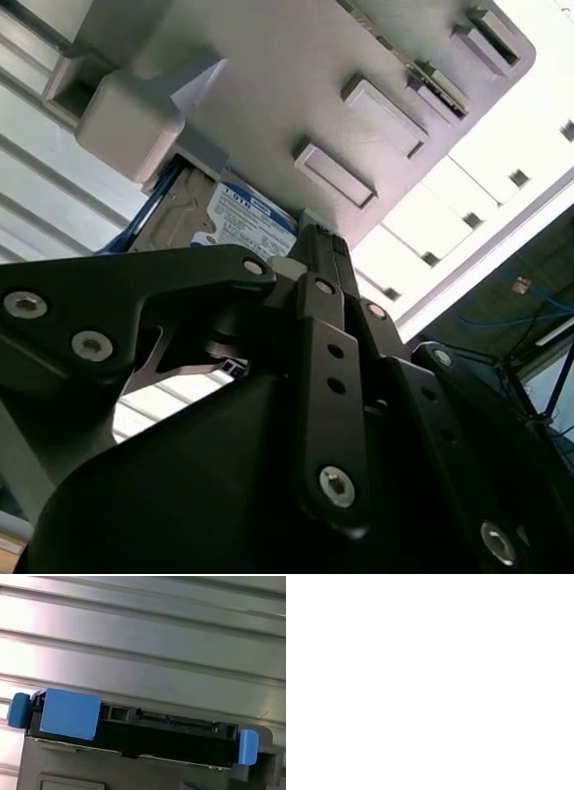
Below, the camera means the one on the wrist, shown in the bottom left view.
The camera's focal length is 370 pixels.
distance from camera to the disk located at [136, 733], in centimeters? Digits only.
17.5
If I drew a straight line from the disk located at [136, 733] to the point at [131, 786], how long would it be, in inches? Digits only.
6.1
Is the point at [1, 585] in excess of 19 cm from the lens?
Yes.
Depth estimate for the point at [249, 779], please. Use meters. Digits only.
0.322
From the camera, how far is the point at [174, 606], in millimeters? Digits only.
349
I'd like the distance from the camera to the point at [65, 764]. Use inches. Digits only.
12.1
